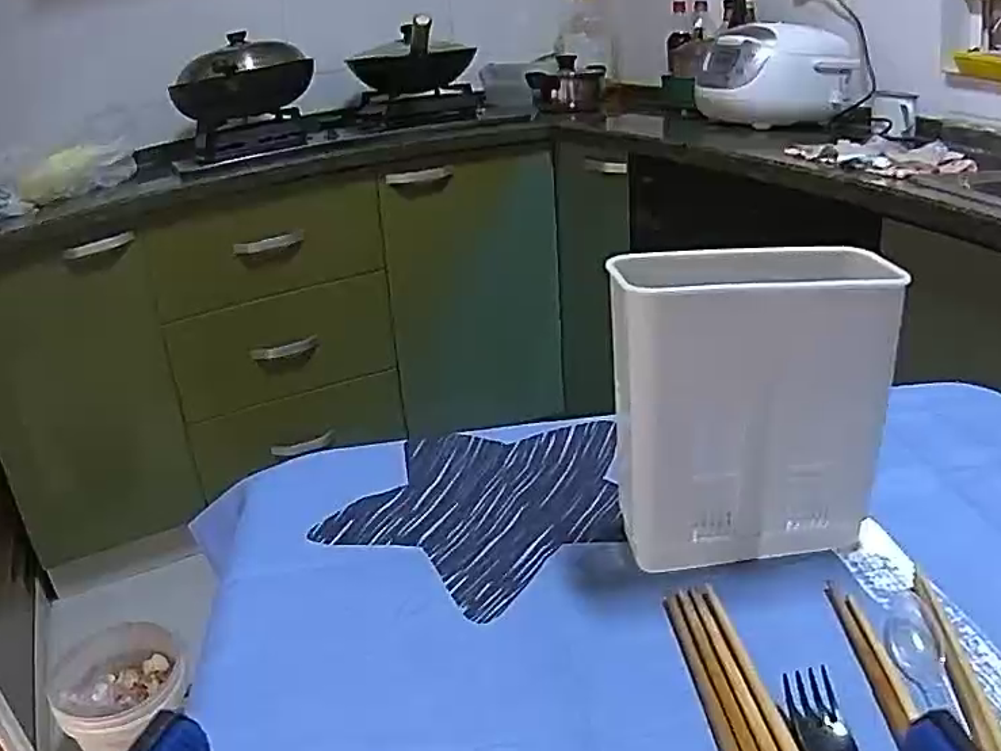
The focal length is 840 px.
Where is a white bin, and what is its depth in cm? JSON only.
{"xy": [752, 362], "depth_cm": 38.2}
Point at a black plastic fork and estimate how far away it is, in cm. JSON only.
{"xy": [813, 712], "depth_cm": 34.8}
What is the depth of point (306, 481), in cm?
54.9
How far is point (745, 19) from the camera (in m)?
1.69
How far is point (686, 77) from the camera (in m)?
1.74
